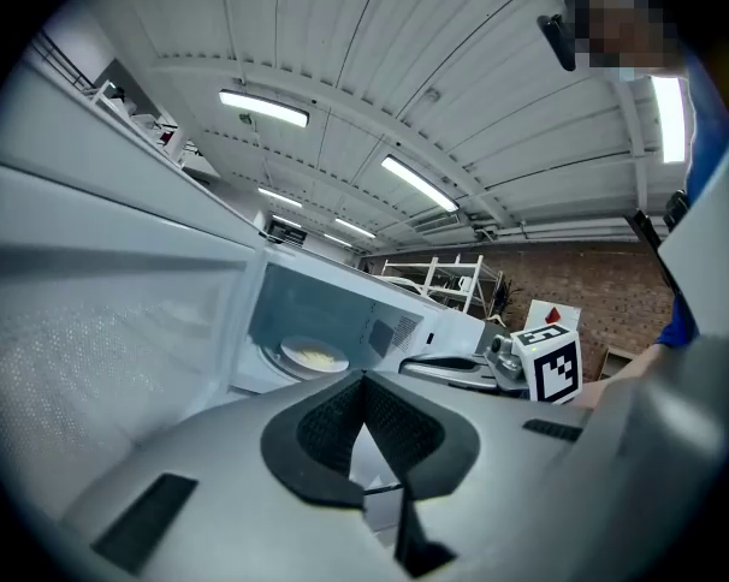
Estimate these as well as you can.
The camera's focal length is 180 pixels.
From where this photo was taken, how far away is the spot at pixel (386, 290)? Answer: 0.29 m.
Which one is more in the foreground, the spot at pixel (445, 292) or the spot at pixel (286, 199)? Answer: The spot at pixel (445, 292).
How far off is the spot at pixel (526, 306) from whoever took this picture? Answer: 1.96 m.
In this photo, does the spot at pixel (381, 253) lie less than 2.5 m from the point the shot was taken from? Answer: No.
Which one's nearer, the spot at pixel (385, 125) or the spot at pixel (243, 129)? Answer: The spot at pixel (385, 125).
